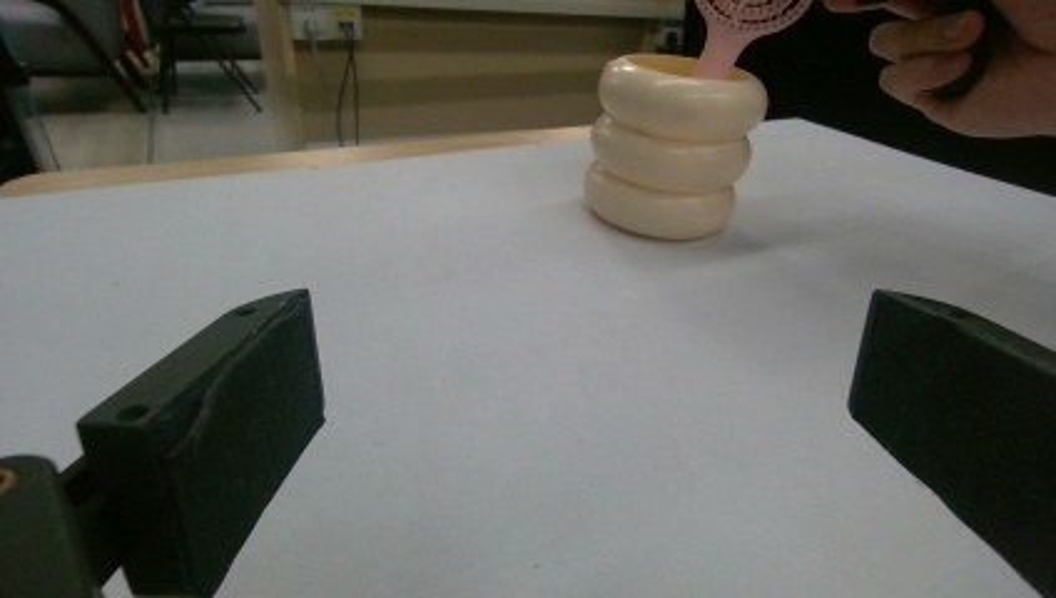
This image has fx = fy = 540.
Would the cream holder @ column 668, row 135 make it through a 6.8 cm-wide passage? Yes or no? no
